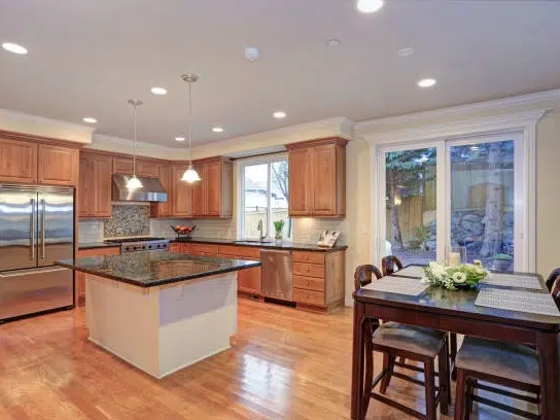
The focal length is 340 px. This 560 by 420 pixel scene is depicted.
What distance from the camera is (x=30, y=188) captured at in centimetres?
445

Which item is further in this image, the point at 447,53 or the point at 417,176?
the point at 417,176

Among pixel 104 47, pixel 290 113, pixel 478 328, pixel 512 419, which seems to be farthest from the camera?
pixel 290 113

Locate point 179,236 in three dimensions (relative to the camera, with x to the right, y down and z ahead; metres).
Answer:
(-2.00, 0.52, 6.75)

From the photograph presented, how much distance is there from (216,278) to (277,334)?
107cm

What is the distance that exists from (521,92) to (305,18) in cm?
269

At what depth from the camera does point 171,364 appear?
2925 mm

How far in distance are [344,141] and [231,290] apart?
2649 millimetres

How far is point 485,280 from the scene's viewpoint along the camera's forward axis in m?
2.58

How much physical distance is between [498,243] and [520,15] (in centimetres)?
263

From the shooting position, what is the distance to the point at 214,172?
20.5ft

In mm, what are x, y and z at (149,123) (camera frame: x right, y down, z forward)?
(-1841, -1231, 4803)

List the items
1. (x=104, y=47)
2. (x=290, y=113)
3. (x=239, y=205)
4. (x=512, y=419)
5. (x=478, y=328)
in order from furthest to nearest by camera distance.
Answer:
(x=239, y=205), (x=290, y=113), (x=104, y=47), (x=512, y=419), (x=478, y=328)

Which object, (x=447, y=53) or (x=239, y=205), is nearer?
(x=447, y=53)

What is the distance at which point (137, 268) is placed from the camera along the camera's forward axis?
120 inches

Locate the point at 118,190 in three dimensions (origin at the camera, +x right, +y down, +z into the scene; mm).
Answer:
(-2650, -313, 5593)

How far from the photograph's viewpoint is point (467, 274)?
7.64 feet

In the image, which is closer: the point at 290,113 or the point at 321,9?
the point at 321,9

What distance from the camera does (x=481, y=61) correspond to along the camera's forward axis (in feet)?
9.24

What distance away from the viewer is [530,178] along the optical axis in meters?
3.65

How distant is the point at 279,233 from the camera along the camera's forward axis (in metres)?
5.69

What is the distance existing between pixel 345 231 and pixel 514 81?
2665 mm

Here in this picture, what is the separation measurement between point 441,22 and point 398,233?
2926mm
